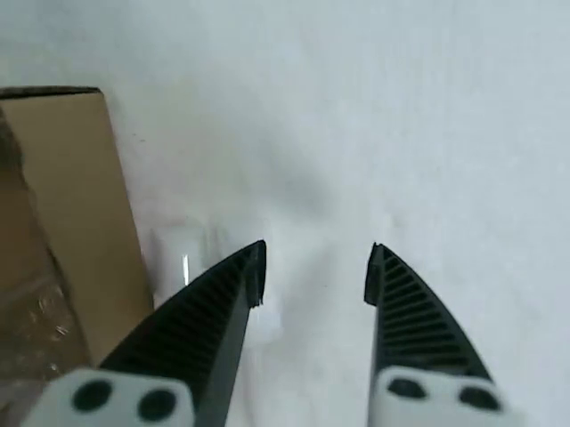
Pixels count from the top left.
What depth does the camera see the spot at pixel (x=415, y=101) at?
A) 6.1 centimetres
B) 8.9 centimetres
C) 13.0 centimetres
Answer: C
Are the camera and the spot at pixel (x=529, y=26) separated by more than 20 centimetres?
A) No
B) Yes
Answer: A
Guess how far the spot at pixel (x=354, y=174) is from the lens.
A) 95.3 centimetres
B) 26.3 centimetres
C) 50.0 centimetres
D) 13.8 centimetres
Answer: D
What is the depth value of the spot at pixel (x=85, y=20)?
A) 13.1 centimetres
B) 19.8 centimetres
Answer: A
